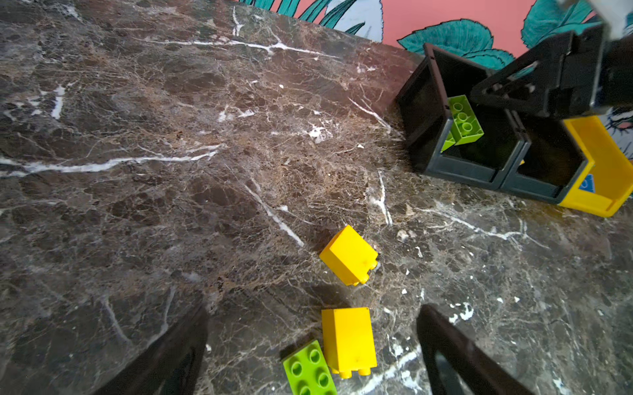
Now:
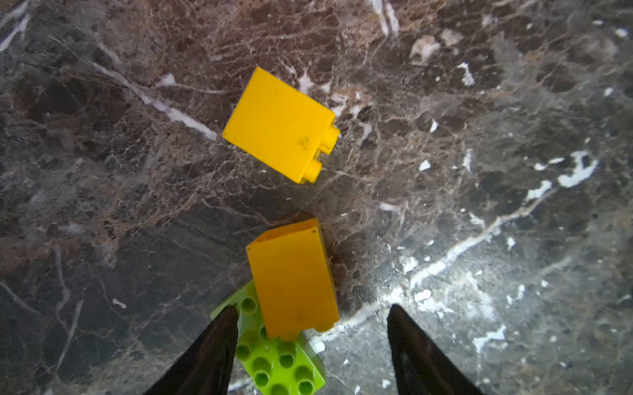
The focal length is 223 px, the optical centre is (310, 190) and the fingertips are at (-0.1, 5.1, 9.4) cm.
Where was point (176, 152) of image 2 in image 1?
[279, 246]
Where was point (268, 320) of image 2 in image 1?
[340, 359]
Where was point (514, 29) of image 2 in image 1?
[435, 239]
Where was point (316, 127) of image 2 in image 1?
[369, 257]
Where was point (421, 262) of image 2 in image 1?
[404, 350]
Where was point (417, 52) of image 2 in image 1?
[399, 235]
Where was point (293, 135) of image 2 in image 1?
[361, 258]
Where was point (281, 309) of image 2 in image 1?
[347, 353]
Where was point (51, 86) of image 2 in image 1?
[215, 188]
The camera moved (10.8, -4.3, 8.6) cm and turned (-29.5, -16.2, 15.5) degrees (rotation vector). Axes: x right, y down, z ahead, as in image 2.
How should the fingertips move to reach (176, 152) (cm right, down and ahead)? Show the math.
Match in image 1: (279, 246)
Lens distortion: small
With the camera's turn undone = (279, 246) rotated by (29.5, 16.2, -15.5) degrees = (343, 127)
Disparity in x = 343 − 176 = 167 px
Pixels from centre = 343 − 310 = 33 px
Depth = (focal length × move right − pixels from centre × move ahead) / disparity = (223 × 10.8 − 33 × 8.6) / 167 = (2408.4 − 283.8) / 167 = 2124.6 / 167 = 12.7 cm
Right of the camera ≈ -7.6 cm
Down from the camera ≈ -2.0 cm
Offset = (right, down, depth) − fingertips = (-7.6, -2.0, 12.7) − (-0.1, 5.1, 9.4) = (-7.5, -7.1, 3.3) cm
Between the fingers? no
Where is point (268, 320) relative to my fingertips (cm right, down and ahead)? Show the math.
Match in image 1: (340, 359)
Lens distortion: small
With the camera's turn undone = (340, 359) rotated by (29.5, 16.2, -15.5) degrees = (422, 208)
Disparity in x = 422 − 268 = 154 px
Pixels from centre = 422 − 310 = 112 px
Depth = (focal length × move right − pixels from centre × move ahead) / disparity = (223 × 10.8 − 112 × 8.6) / 154 = (2408.4 − 963.2) / 154 = 1445.2 / 154 = 9.4 cm
Right of the camera ≈ -1.8 cm
Down from the camera ≈ 5.2 cm
Offset = (right, down, depth) − fingertips = (-1.8, 5.2, 9.4) − (-0.1, 5.1, 9.4) = (-1.7, 0.1, 0.0) cm
Between the fingers? yes
